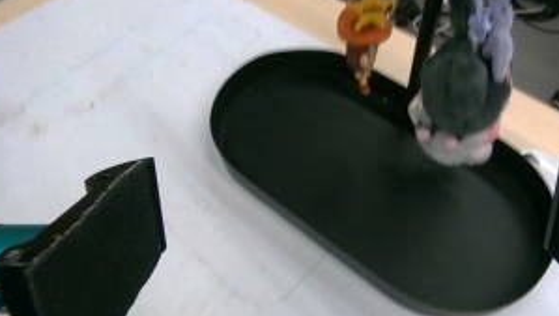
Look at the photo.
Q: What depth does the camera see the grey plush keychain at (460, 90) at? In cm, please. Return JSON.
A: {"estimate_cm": 23}
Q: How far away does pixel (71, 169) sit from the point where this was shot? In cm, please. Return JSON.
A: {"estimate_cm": 38}
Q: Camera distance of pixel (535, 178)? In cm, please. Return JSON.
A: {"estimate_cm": 29}
